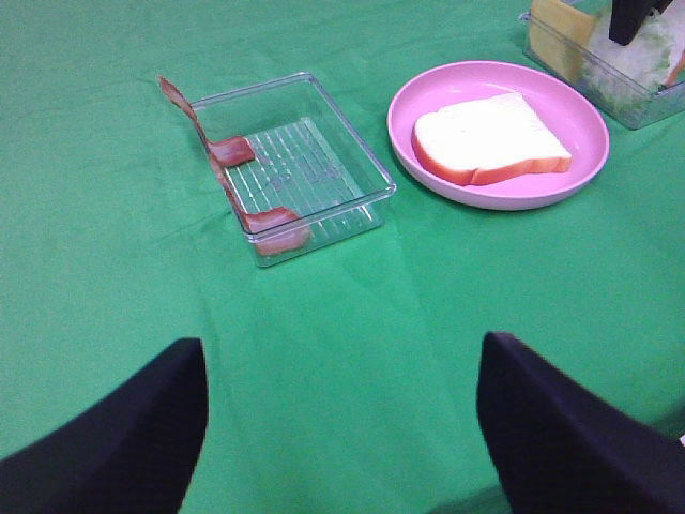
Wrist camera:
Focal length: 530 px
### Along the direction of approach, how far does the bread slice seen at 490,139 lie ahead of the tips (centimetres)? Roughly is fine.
The remaining forward travel before the fingers are even with the bread slice seen at 490,139 is 40 centimetres.

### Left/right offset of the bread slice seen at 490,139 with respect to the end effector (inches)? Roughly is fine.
The sideways correction needed to align the end effector with the bread slice seen at 490,139 is 6 inches right.

